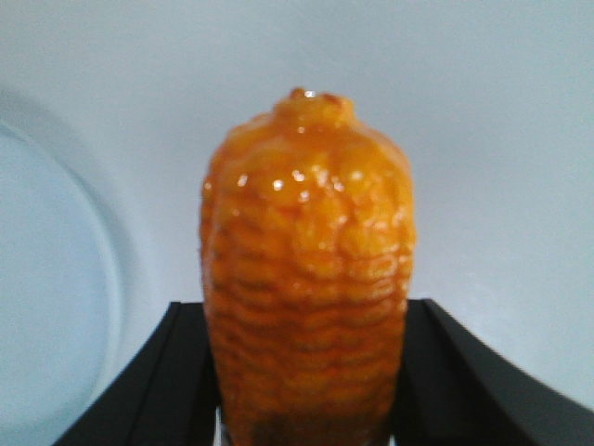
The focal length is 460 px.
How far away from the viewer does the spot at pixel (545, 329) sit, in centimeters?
19.8
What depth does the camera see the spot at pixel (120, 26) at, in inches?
8.5
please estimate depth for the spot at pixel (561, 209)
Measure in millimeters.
193
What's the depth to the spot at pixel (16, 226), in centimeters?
23.5
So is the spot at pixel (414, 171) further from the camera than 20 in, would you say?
no
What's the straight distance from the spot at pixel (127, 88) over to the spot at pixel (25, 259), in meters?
0.103
